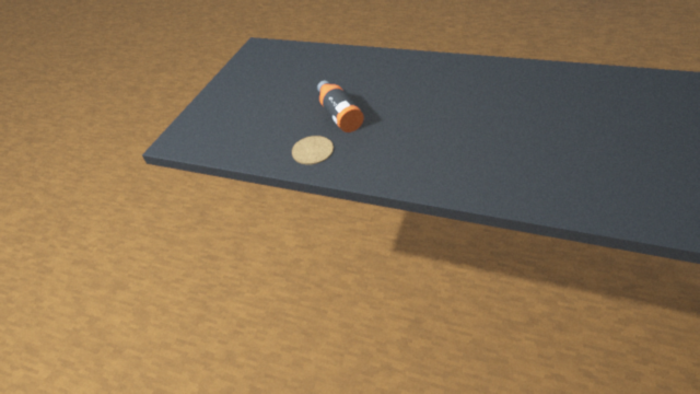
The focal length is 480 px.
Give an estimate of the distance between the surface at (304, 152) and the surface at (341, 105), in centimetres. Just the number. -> 13
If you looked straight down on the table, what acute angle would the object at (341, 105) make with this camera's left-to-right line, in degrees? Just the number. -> 65
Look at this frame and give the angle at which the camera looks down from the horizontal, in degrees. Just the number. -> 46
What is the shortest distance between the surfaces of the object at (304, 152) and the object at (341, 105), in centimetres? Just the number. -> 3
